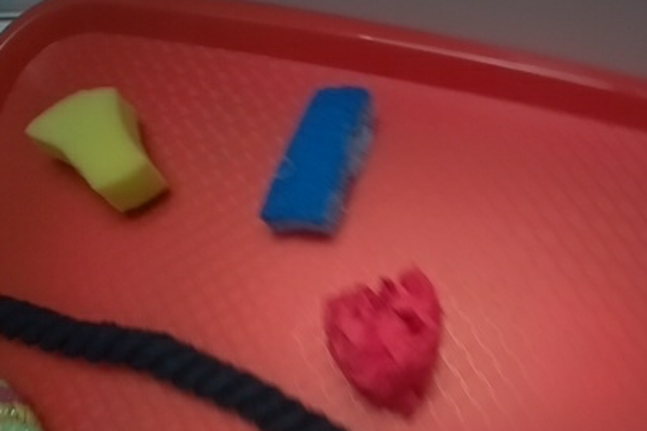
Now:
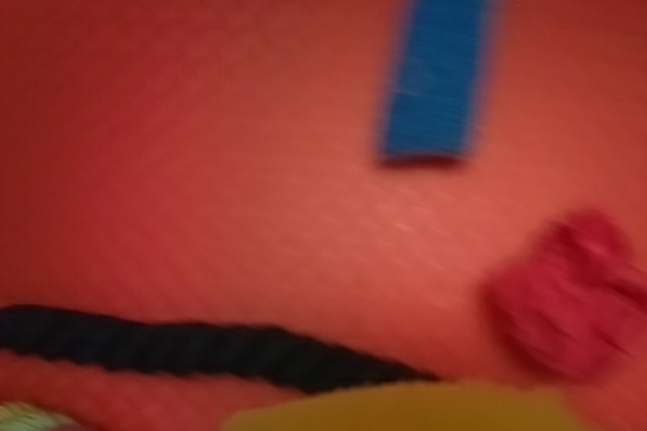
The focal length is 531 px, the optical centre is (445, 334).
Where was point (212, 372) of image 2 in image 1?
[111, 360]
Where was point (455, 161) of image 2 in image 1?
[326, 235]
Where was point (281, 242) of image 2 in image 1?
[188, 277]
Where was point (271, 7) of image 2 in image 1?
[220, 124]
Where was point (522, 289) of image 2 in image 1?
[331, 312]
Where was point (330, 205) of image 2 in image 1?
[229, 255]
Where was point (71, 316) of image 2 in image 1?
[28, 307]
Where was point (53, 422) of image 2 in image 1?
out of view
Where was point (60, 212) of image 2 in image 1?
[46, 239]
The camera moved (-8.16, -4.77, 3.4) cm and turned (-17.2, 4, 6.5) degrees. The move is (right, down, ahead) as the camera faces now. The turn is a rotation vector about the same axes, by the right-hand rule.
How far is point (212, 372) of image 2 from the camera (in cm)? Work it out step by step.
Same point in image 1: (111, 360)
Lens distortion: too large to triangulate
Estimated depth ≈ 16.8 cm
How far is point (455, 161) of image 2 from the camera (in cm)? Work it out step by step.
Same point in image 1: (326, 235)
Lens distortion: small
Corrected for the turn = (326, 235) rotated by (17.2, -4, -6.5) degrees = (249, 70)
Parallax in x = 249 - 455 = -206 px
Pixels from centre = 249 - 445 = -196 px
Depth = (focal length × move right - pixels from centre × move ahead) / parallax = (531 × (-8.16) - (-196) × 3.4) / (-206) = (-4332.96 - (-666.4)) / (-206) = -3666.56 / (-206) = 17.8 cm
